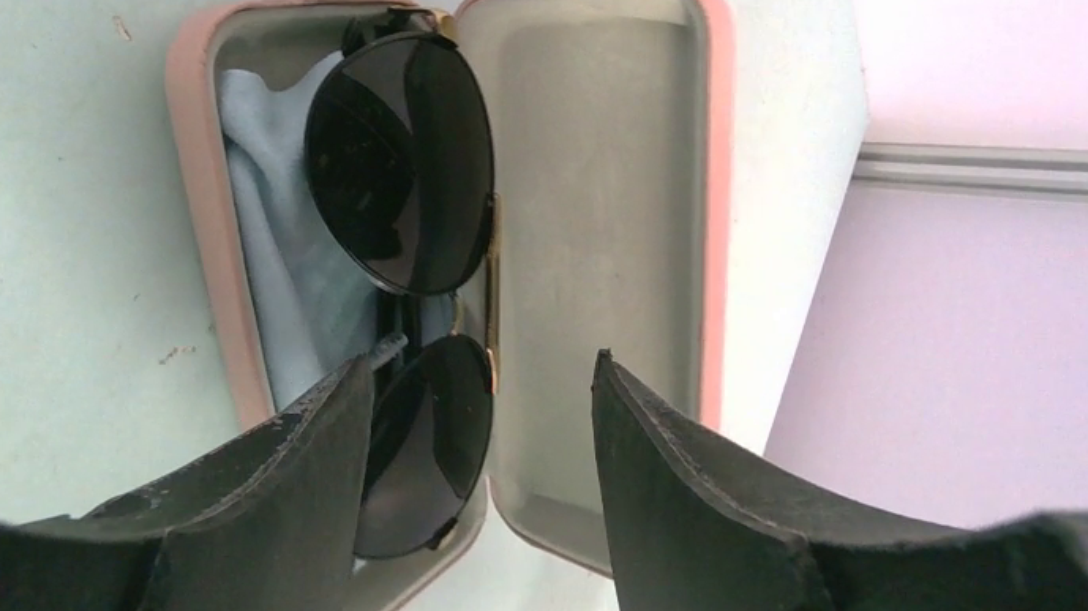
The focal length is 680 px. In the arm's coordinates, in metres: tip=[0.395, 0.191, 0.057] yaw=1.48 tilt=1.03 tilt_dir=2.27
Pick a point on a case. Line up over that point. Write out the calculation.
Case: at (596, 49)
Where the gripper would land: (368, 339)
Gap right in the picture ≈ 0.031 m
Gap up in the picture ≈ 0.069 m
Picture right, in the arm's axes = (cos(yaw), sin(yaw)) = (cos(1.48), sin(1.48)) = (0.091, 0.996)
Picture up, in the arm's axes = (-sin(yaw), cos(yaw)) = (-0.996, 0.091)
Move = gap right × picture right + gap up × picture up = 0.031 × (0.091, 0.996) + 0.069 × (-0.996, 0.091) = (-0.066, 0.037) m
Target = tip + move = (0.395, 0.191) + (-0.066, 0.037) = (0.329, 0.228) m
Length of the move = √((-0.066)² + 0.037²) = 0.076 m
Lined up already (within 0.02 m)? 0.076 ≥ 0.02, so no
